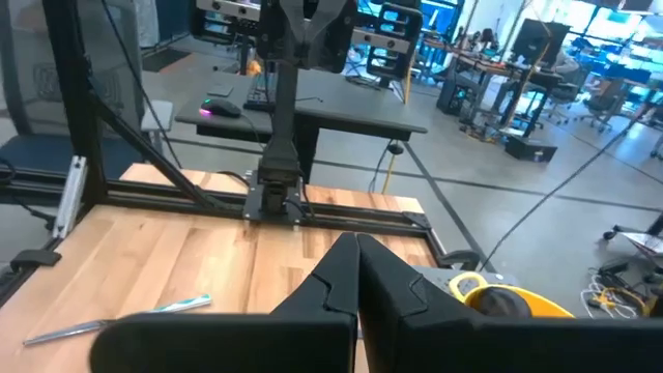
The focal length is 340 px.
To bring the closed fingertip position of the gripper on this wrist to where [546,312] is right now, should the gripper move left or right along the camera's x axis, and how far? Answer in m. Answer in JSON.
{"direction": "right", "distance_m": 0.224}

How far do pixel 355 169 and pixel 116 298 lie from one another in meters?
2.66

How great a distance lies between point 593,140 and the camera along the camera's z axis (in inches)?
204.53

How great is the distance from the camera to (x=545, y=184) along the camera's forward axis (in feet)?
11.75

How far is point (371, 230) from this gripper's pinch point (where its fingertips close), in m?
0.69

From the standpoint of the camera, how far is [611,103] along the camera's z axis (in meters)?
5.24

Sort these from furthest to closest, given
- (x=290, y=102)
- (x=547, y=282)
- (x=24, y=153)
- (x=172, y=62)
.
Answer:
(x=172, y=62) > (x=547, y=282) > (x=24, y=153) > (x=290, y=102)

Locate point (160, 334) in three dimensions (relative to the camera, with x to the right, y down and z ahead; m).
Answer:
(-0.017, 0.015, 0.034)

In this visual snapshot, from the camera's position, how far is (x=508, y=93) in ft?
15.47

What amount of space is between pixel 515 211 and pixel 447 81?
121.67 inches

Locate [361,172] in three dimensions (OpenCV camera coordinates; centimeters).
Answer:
(29.2, -14.9, 304.5)

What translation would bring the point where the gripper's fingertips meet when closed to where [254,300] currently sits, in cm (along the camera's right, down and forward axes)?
(-13.5, 16.9, 45.3)

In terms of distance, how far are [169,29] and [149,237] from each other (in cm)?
592.5

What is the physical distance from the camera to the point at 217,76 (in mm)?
1401

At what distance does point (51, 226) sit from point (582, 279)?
9.306ft

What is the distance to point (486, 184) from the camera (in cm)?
330.6

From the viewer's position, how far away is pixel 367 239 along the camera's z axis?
0.10m

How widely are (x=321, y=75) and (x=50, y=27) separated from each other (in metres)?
1.05

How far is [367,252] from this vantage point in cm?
8.9

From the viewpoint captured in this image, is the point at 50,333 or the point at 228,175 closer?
the point at 50,333

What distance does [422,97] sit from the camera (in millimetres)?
5867

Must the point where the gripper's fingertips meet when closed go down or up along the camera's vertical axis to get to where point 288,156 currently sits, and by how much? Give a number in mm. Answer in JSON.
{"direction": "up", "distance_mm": 84}

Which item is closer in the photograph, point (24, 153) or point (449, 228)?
point (24, 153)

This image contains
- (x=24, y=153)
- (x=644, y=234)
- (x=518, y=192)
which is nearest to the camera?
(x=24, y=153)

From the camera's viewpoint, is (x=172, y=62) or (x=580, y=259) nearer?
(x=580, y=259)

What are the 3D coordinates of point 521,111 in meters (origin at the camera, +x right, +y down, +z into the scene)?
(2.748, -1.106, 4.751)

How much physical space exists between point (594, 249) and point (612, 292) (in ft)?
1.87
